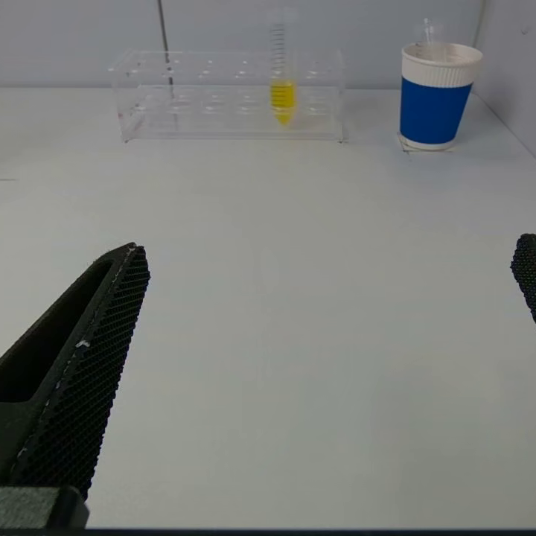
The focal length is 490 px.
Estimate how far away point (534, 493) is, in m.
0.217
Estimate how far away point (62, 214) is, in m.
0.400
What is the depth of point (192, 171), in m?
0.462
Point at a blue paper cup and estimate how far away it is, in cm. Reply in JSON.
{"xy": [440, 64], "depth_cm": 44.1}
